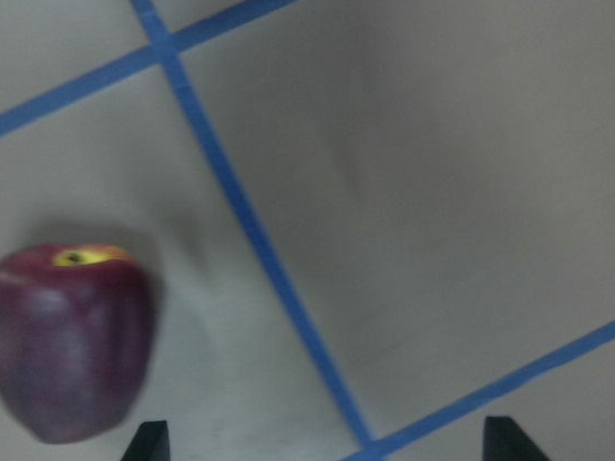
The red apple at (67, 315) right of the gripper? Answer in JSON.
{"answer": false}
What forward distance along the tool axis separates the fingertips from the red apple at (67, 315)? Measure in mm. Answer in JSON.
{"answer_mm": 44}
